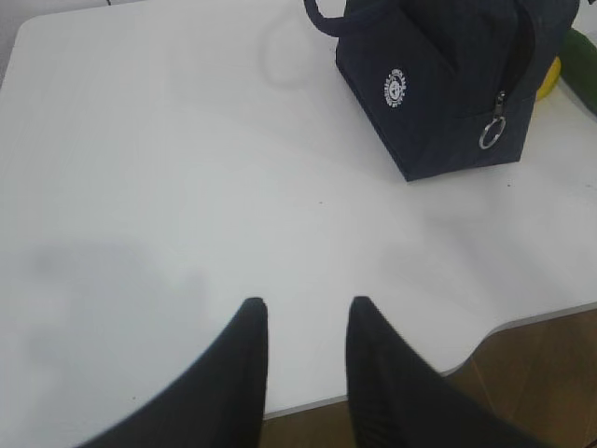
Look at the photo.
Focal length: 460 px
Coming at the white logo from the side opposite the gripper: is that from the right or left in the image?
right
Were the photo reflected across its vertical midline, where would the white logo end up, left or right?
left
Which side edge of the image is the bag at (444, 75) not close to, left or right?
left
